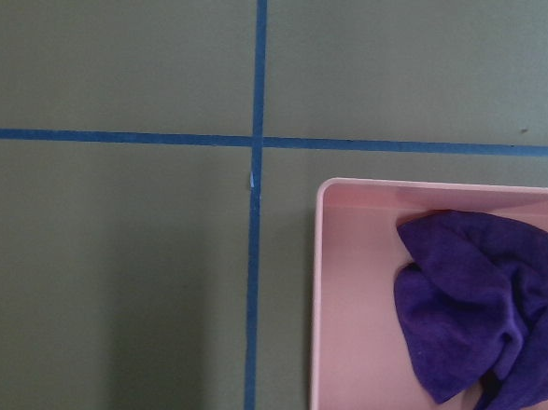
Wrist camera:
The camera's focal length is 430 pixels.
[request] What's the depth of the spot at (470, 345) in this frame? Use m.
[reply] roughly 0.358 m
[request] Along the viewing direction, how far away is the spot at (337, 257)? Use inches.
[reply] roughly 16.0 in
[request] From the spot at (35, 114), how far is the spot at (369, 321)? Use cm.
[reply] roughly 37.4 cm
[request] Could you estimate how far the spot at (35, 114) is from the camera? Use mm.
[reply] roughly 417 mm
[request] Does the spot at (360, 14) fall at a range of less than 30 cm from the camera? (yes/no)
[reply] no
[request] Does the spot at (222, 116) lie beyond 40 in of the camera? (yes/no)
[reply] no
